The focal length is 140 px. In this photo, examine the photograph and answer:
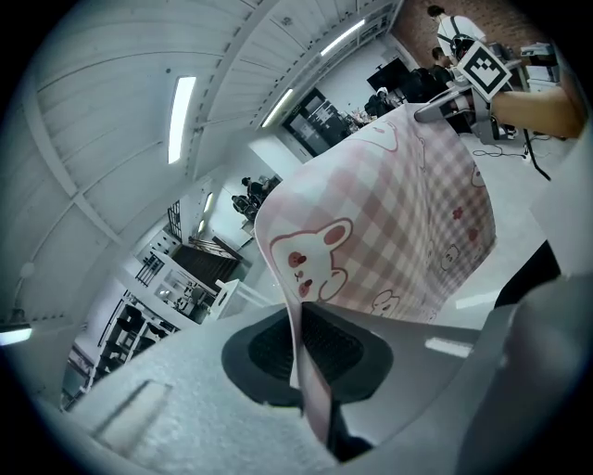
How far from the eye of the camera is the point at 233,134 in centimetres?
275.1

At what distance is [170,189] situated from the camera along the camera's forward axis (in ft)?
7.56

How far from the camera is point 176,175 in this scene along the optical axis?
2216mm

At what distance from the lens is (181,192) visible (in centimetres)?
247.4

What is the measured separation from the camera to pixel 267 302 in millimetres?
1574

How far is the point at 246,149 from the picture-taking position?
299.9cm
